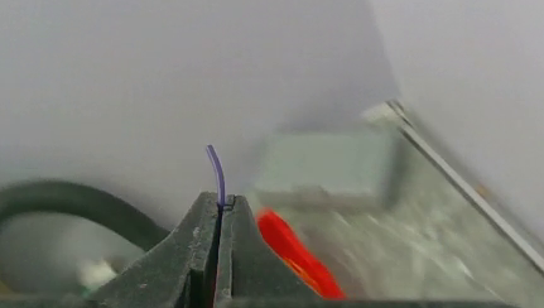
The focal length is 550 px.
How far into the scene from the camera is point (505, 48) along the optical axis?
0.49 meters

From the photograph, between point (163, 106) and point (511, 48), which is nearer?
point (511, 48)

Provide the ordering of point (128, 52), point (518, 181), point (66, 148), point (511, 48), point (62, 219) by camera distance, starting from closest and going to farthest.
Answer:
1. point (511, 48)
2. point (518, 181)
3. point (128, 52)
4. point (66, 148)
5. point (62, 219)

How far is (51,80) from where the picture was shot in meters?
0.67

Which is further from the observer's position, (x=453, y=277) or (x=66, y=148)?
(x=66, y=148)

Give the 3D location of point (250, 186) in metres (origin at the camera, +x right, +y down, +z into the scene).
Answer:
(-0.036, 0.050, 0.870)

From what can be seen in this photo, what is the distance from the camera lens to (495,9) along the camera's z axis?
1.529ft

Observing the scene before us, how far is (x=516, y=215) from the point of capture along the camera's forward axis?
2.235ft

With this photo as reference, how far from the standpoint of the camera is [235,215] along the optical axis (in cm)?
12.2

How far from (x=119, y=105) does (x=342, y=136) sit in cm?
31.6

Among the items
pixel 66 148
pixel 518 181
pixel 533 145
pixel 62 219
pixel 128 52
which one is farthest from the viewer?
pixel 62 219

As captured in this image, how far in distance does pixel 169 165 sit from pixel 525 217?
1.568 ft

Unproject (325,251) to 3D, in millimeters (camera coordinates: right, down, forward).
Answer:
(68, 129, 736)

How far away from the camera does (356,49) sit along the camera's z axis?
2.619ft

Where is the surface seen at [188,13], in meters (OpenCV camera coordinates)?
(-0.106, -0.177, 0.679)

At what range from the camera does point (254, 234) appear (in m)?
0.11

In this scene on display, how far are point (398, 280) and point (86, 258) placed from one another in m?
0.48

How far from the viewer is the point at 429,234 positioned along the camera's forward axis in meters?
0.70

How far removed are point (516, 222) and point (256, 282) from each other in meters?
0.68

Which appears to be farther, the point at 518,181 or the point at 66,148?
the point at 66,148

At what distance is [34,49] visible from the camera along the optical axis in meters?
0.64

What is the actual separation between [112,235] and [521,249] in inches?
22.40

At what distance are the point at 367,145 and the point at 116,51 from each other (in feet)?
1.18
